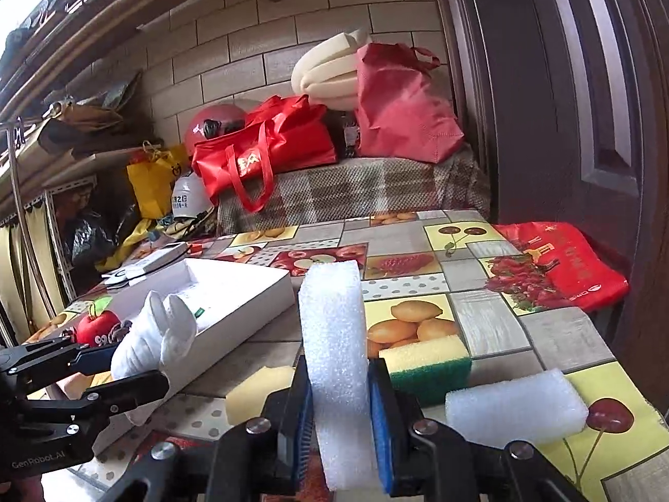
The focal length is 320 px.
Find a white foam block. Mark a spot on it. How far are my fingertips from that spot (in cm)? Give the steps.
Where the fingertips would meet: at (344, 371), depth ≈ 12.9 cm
White foam block: at (332, 315), depth ≈ 10.1 cm
Forward = object depth − fingertip depth = 10.1 − 12.9 = -2.8 cm
Right of the fingertips ≈ -0.4 cm
Down from the fingertips ≈ -2.6 cm
Total distance = √(forward² + right² + down²) = √((-2.8)² + (-0.4)² + (-2.6)²) = 3.8 cm
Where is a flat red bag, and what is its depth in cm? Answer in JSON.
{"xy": [567, 270], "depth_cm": 53.3}
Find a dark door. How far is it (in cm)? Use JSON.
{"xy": [577, 89], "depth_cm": 46.0}
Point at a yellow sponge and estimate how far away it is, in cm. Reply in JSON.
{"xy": [258, 387], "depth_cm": 20.2}
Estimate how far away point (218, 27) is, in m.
0.891
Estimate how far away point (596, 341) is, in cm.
21.4
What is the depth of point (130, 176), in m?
0.885
